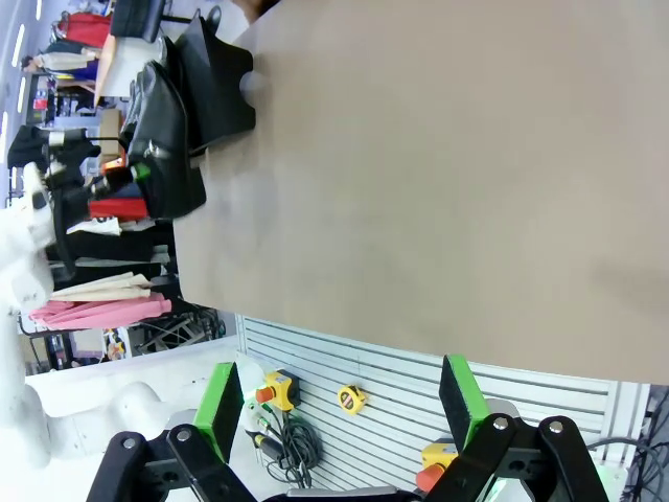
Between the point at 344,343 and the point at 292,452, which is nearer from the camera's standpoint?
the point at 344,343

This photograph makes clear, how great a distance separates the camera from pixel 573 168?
11.65 inches

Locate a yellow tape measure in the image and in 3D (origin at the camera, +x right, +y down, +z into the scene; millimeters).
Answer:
(350, 397), at (29, 285, 744)

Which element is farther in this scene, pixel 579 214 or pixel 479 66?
pixel 479 66

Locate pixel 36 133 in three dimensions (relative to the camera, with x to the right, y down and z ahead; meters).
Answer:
(-1.558, -0.651, 1.440)

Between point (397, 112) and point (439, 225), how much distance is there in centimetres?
14.9

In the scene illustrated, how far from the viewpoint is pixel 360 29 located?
0.460 meters

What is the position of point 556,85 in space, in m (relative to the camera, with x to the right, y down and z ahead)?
(0.210, -0.166, 0.292)

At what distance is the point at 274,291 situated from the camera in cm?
68.3

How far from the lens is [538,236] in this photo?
13.06 inches

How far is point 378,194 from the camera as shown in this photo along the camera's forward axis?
0.477m

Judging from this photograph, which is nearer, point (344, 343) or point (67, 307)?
point (344, 343)

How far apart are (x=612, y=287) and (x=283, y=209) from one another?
19.84 inches

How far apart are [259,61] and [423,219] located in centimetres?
46.5

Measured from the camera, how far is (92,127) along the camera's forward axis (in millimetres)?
6154

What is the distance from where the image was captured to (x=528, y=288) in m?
0.345

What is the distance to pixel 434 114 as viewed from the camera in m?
0.400

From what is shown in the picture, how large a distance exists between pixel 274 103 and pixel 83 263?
4.970 ft
